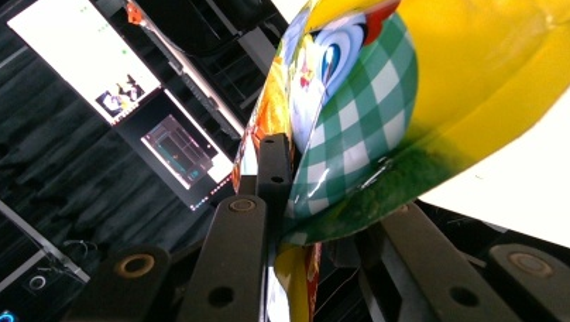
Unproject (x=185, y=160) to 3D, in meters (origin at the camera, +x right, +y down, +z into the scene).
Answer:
(-0.577, -0.004, 1.770)

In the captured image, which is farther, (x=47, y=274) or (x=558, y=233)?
(x=47, y=274)

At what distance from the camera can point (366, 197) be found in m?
0.071

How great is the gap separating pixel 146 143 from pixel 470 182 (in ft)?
5.446

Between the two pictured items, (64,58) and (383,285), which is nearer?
(383,285)

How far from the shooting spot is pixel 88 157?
2066 millimetres

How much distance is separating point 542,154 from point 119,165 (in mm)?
2299

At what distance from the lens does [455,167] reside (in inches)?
2.39

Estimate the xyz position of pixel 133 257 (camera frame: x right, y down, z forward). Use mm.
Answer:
(-31, 20, 63)

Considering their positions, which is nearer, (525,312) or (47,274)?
(525,312)

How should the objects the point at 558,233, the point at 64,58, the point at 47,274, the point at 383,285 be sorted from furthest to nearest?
the point at 47,274 → the point at 64,58 → the point at 558,233 → the point at 383,285

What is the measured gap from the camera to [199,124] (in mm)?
1792

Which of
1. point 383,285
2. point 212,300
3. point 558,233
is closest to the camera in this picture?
point 212,300

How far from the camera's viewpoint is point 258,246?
0.065 meters

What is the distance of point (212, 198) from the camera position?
181.6 centimetres

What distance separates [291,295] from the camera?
89 millimetres

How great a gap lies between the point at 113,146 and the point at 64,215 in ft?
1.846

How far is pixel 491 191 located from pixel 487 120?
459 mm

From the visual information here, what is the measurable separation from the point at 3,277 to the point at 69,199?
22.99 inches

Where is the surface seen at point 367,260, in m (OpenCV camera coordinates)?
(0.022, 0.027, 0.082)

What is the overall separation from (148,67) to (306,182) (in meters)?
1.874

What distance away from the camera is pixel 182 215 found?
7.428ft

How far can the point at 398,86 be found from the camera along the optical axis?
0.210 feet
